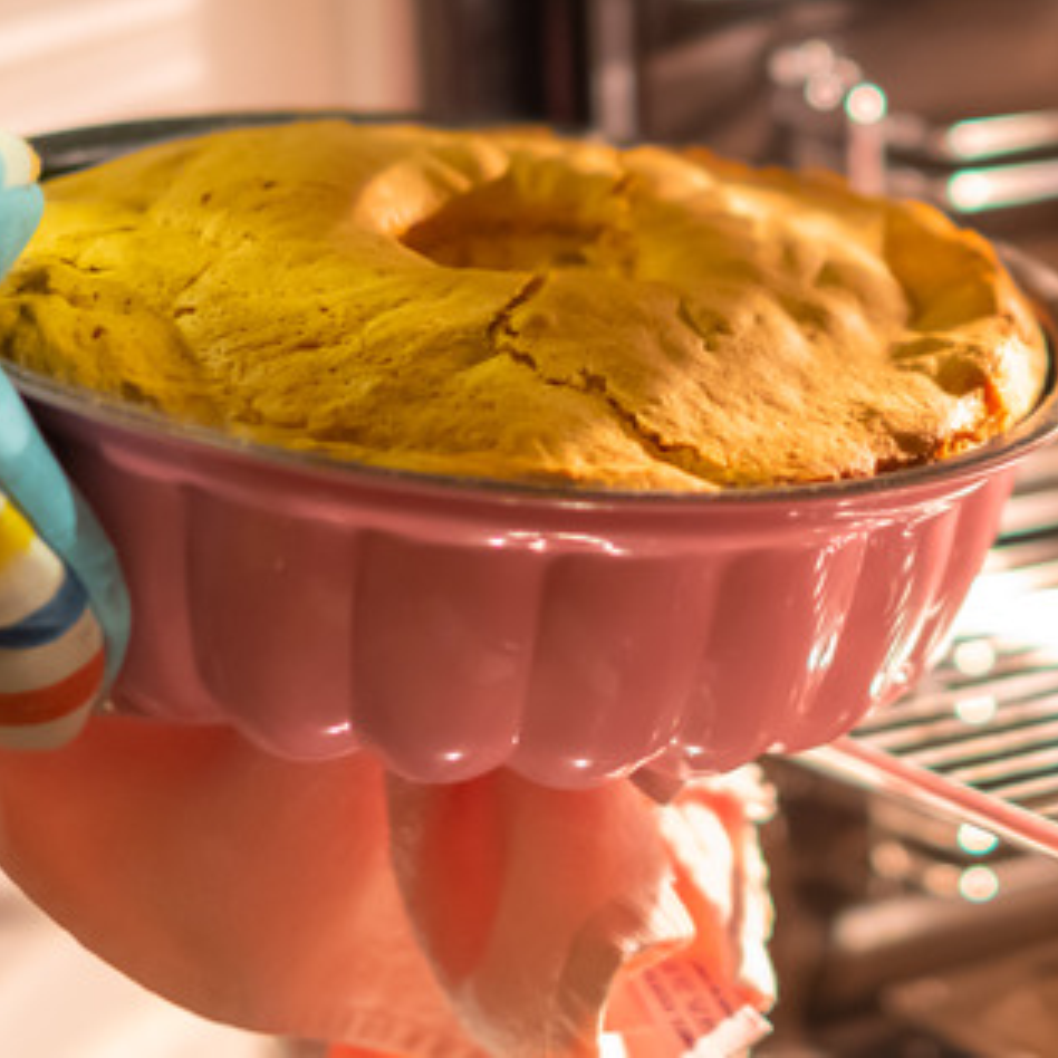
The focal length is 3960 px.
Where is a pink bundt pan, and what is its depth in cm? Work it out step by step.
Location: (537, 584)
Opposite edges: (135, 594), (969, 584)
Size in the image = sqrt((969 - 135)**2 + (594 - 584)**2) = 834 px
Physical size ~ 18.6 cm
Distance = focal length * physical size / size in the image = 3960 * 18.6 / 834 = 88.3 cm
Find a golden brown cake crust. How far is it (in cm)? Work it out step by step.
Location: (520, 303)
Opposite edges: (18, 262), (1042, 353)
Size in the image = sqrt((1042 - 18)**2 + (353 - 262)**2) = 1028 px
Physical size ~ 24.1 cm
Distance = focal length * physical size / size in the image = 3960 * 24.1 / 1028 = 92.8 cm
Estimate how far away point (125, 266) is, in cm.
93.7
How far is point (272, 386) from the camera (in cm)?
89.1
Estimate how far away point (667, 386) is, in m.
0.899
